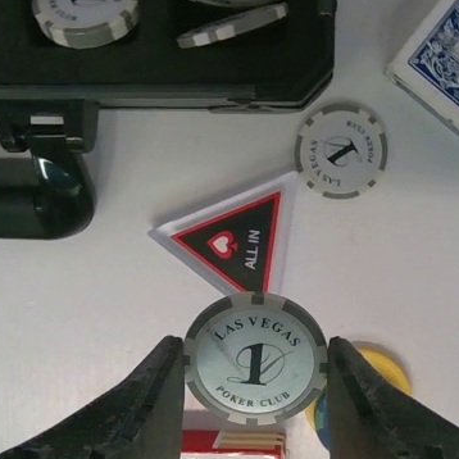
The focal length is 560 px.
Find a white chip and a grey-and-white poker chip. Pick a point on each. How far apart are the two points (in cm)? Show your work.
White chip: pixel (257, 18), depth: about 17.8 cm
Grey-and-white poker chip: pixel (253, 342), depth: about 14.5 cm
Gap in the image plane: about 10.1 cm
Depth gap = 17.8 - 14.5 = 3.3 cm
Distance = sqrt(gap in the image plane^2 + depth gap^2) = sqrt(10.1^2 + 3.3^2) = 10.6 cm
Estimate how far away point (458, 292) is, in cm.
24.8
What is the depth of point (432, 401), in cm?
25.9
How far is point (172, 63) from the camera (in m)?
0.191
